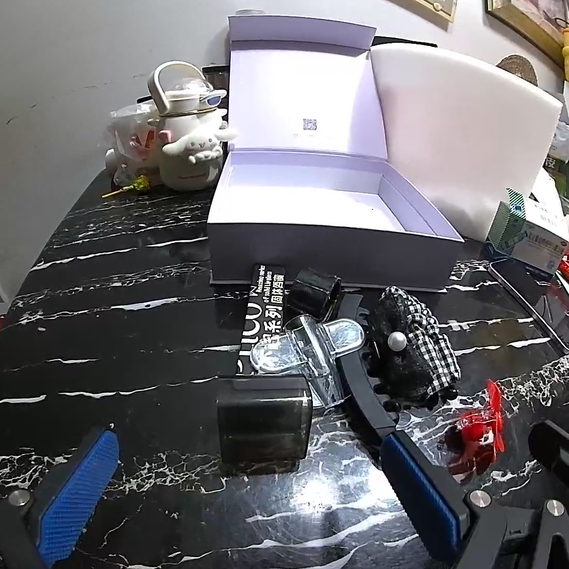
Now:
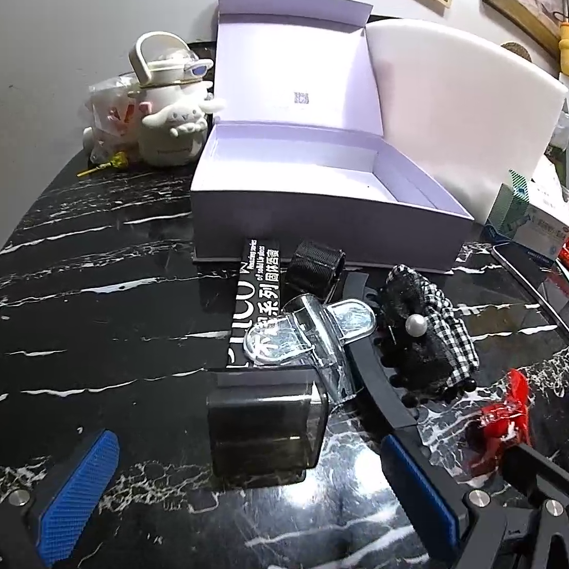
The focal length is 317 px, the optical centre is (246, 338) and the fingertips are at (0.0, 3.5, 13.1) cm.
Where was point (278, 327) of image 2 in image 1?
[279, 342]
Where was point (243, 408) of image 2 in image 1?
[247, 407]
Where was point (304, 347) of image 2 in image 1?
[300, 360]
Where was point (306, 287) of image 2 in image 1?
[305, 309]
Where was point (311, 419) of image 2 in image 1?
[303, 419]
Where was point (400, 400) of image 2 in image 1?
[382, 405]
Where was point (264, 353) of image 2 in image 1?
[267, 364]
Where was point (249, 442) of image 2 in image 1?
[252, 437]
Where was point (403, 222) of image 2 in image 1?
[399, 247]
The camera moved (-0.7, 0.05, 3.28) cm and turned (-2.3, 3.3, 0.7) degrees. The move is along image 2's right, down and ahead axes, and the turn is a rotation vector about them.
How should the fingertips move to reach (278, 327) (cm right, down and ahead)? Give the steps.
In image 1: (279, 342)
Lens distortion: small
Corrected for the turn = (279, 342) rotated by (2.3, -3.3, -0.7) degrees = (261, 329)
Shift in x = 261 − 278 = -17 px
Pixels from centre = 261 − 246 = 15 px
Depth = (focal length × move right − pixels from centre × move ahead) / shift = (317 × (-0.7) − 15 × 3.28) / (-17) = (-221.9 − 49.2) / (-17) = -271.1 / (-17) = 15.9 cm
Right of the camera = (x − centre x) × depth / focal length = (278 − 246) × 15.9 / 317 = 1.6 cm
Down from the camera = (y − centre y) × depth / focal length = (327 − 338) × 15.9 / 317 = -0.6 cm
Offset = (right, down, depth) − fingertips = (1.6, -0.6, 15.9) − (0.0, 3.5, 13.1) = (1.6, -4.1, 2.8) cm
Between the fingers? no
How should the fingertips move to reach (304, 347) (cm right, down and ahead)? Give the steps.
In image 1: (300, 360)
Lens distortion: small
Corrected for the turn = (300, 360) rotated by (2.3, -3.3, -0.7) degrees = (281, 347)
Shift in x = 281 − 304 = -23 px
Pixels from centre = 281 − 246 = 35 px
Depth = (focal length × move right − pixels from centre × move ahead) / shift = (317 × (-0.7) − 35 × 3.28) / (-23) = (-221.9 − 114.8) / (-23) = -336.7 / (-23) = 14.6 cm
Right of the camera = (x − centre x) × depth / focal length = (304 − 246) × 14.6 / 317 = 2.7 cm
Down from the camera = (y − centre y) × depth / focal length = (347 − 338) × 14.6 / 317 = 0.4 cm
Offset = (right, down, depth) − fingertips = (2.7, 0.4, 14.6) − (0.0, 3.5, 13.1) = (2.7, -3.1, 1.5) cm
Between the fingers? no
